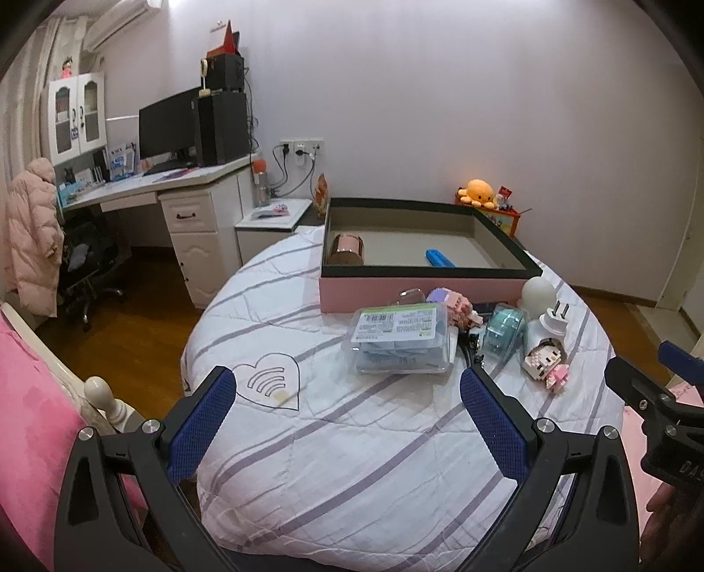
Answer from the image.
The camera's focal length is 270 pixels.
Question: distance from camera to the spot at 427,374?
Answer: Looks like 9.2 inches.

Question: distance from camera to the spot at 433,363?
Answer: Looks like 8.0 inches.

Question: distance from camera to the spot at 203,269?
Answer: Looks like 47.2 inches.

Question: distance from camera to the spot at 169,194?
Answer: Looks like 38.0 inches.

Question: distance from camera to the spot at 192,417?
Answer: Looks like 2.8 inches.

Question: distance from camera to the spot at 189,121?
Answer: Looks like 42.7 inches.

